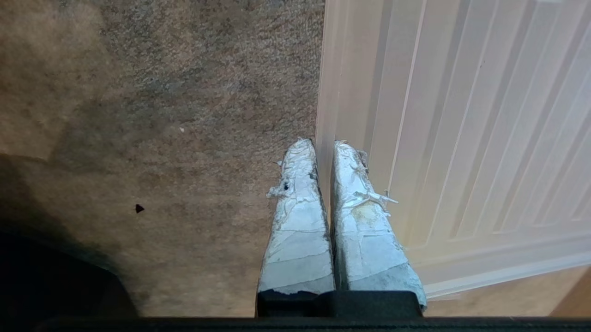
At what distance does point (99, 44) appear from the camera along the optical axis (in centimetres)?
28.5

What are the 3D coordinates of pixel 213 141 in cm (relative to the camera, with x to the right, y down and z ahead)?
(-10.0, -3.2, 35.7)

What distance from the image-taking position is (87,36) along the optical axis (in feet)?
0.920

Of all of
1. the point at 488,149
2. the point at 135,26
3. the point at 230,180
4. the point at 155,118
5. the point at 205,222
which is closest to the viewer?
the point at 488,149

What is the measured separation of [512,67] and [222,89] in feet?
0.858

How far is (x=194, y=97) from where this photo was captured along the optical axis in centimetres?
32.4

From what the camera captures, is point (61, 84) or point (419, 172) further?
point (61, 84)

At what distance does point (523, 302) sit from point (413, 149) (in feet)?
2.289

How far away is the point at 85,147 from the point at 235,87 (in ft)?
0.634

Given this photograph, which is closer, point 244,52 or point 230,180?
point 244,52

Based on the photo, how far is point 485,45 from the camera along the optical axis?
20.1 cm

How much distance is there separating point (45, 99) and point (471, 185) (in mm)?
432

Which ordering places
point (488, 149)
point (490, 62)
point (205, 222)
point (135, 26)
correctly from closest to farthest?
point (490, 62) → point (488, 149) → point (135, 26) → point (205, 222)

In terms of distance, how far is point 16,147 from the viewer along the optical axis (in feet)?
1.103

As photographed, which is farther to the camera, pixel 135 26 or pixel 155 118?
pixel 155 118

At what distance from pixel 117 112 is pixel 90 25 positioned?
0.289 ft

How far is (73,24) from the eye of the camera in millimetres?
274

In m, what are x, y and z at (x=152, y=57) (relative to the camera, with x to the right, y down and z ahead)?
(-0.145, -0.111, 0.297)

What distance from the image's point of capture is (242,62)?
309 mm

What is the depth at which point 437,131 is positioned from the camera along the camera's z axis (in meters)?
0.228

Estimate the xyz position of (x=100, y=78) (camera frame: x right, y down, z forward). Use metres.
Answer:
(-0.202, -0.092, 0.303)

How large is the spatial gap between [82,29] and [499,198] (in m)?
0.426

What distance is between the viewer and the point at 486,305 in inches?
26.13
